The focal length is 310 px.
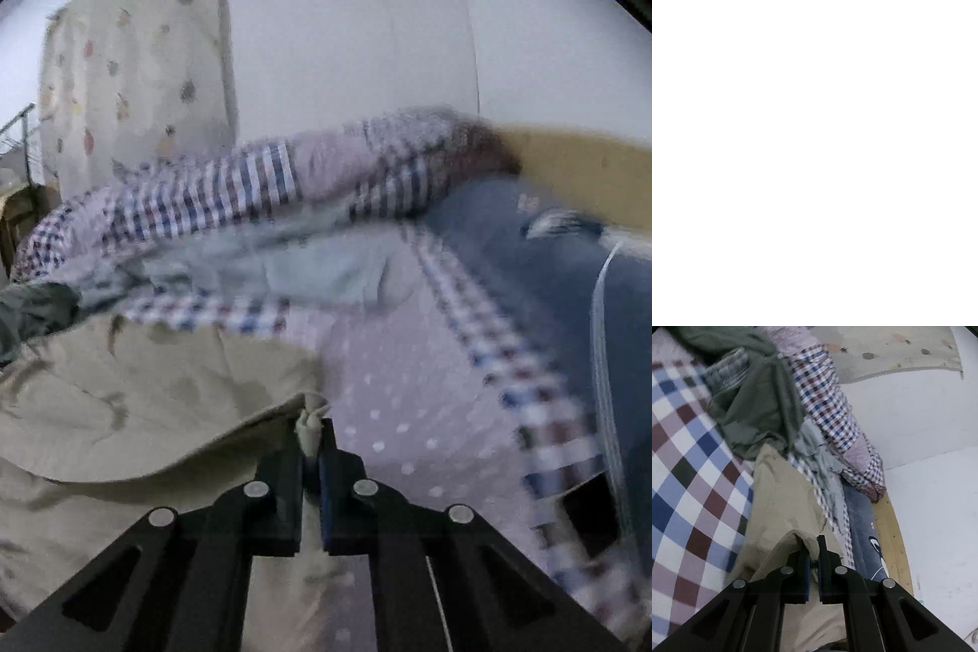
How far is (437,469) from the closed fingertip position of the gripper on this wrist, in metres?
0.16

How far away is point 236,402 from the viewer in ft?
0.97

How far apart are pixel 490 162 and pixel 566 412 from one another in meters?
0.81

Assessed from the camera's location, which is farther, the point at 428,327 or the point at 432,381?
the point at 428,327

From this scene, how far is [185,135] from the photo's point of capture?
3.569ft

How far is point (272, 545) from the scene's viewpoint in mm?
61

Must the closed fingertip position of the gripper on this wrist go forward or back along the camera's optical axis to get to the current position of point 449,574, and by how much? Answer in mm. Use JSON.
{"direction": "back", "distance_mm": 76}

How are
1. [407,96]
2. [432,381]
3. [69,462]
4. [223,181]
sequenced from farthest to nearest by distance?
[407,96] > [223,181] > [432,381] > [69,462]

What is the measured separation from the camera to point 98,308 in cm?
48.1

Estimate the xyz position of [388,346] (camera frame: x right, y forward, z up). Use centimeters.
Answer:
(8.3, 40.4, -2.6)

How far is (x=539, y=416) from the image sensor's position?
0.820ft

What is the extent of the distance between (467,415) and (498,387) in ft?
0.21

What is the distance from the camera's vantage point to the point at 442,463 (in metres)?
0.23

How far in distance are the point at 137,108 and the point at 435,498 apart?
5.584 feet

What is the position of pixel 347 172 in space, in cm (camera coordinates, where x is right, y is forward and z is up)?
(6.1, 77.9, 42.4)

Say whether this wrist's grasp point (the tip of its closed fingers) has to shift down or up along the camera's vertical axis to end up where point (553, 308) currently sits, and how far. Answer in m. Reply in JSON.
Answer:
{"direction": "up", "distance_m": 0.073}

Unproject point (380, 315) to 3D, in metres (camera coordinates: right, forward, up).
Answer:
(0.081, 0.459, 0.016)

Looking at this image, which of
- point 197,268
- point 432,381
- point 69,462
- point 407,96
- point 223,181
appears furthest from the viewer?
point 407,96

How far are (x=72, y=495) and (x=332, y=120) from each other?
138.8 cm

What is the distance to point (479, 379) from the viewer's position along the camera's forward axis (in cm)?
32.4

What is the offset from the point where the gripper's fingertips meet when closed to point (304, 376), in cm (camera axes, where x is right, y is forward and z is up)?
(-1.7, 21.0, -1.0)

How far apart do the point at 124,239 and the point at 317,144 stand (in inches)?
26.75

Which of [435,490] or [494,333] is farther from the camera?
[494,333]

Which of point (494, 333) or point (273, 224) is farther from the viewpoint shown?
point (273, 224)

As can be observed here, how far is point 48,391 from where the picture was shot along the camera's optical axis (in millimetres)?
276

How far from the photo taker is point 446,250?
68.6cm

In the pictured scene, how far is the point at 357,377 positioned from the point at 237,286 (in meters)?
0.28
